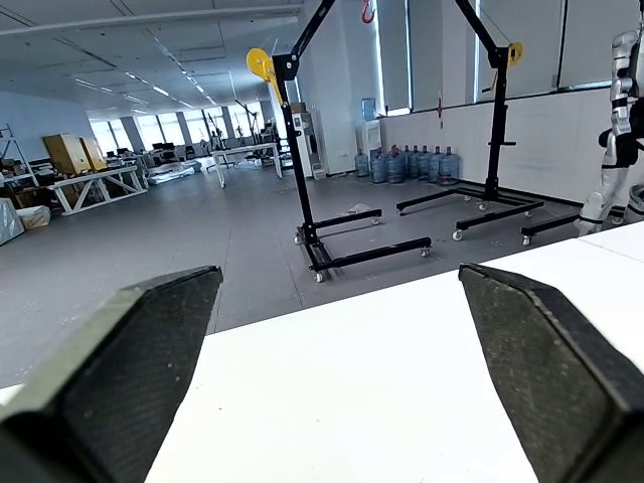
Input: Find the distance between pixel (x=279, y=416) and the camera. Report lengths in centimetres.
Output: 27.6 centimetres
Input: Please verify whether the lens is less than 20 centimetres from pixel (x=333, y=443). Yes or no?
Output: no
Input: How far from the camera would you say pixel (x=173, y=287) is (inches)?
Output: 3.0 inches
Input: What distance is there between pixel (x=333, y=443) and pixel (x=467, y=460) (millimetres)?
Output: 100 millimetres
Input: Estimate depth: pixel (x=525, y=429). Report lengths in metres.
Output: 0.069 metres
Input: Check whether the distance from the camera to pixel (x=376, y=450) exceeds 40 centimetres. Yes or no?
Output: no
